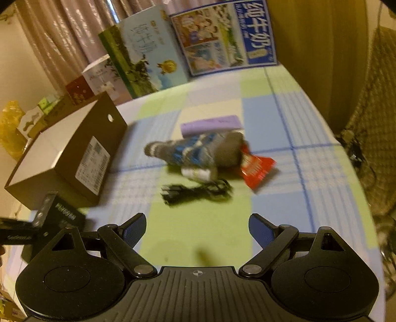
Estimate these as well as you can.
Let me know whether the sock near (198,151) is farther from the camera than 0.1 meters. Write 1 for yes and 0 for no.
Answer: 1
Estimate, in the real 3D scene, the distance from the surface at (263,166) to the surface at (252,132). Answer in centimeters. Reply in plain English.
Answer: The actual distance between the surface at (263,166) and the surface at (252,132) is close to 9.8 centimeters.
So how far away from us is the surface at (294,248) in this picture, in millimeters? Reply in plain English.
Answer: Along the camera's viewing axis, the surface at (294,248) is 78 millimeters out.
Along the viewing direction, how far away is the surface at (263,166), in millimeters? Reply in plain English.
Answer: Looking through the camera, the surface at (263,166) is about 234 millimeters away.
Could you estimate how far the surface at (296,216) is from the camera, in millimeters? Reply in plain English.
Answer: The estimated depth of the surface at (296,216) from the camera is 198 millimeters.
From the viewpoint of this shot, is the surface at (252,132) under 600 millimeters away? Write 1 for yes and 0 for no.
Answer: 1
